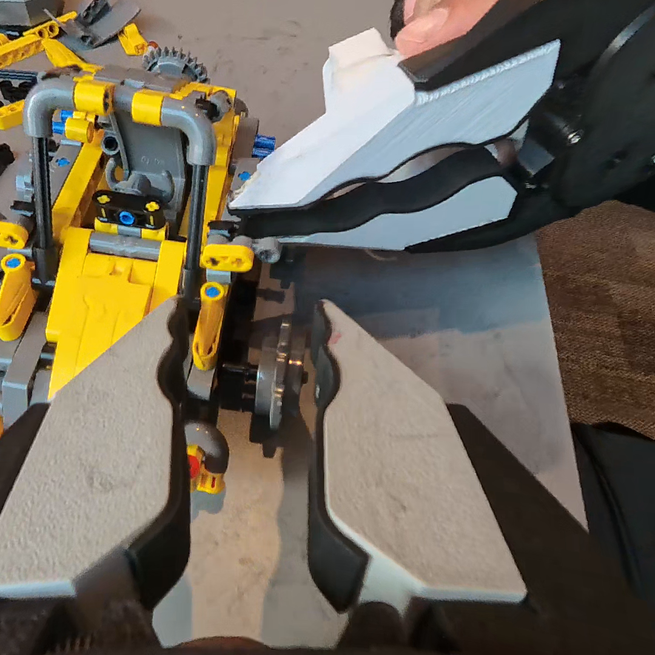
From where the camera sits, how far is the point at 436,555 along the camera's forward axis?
0.226 ft

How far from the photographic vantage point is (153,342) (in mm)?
105

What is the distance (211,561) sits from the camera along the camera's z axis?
156mm

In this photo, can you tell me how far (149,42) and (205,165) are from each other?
0.242m

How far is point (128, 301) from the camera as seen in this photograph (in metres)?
0.146

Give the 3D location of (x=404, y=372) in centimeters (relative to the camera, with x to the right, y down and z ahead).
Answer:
(1.4, 1.0, 10.5)

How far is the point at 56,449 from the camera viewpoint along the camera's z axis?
7.6cm

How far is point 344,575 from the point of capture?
0.071 metres

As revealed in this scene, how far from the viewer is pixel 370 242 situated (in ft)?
0.604

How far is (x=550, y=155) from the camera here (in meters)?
0.183

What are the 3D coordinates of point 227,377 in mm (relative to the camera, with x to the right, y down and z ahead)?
(-37, 18, 166)

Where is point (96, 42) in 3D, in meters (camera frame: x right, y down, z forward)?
(-0.154, -0.184, 0.305)

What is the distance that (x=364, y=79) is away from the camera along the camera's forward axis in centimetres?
16.6
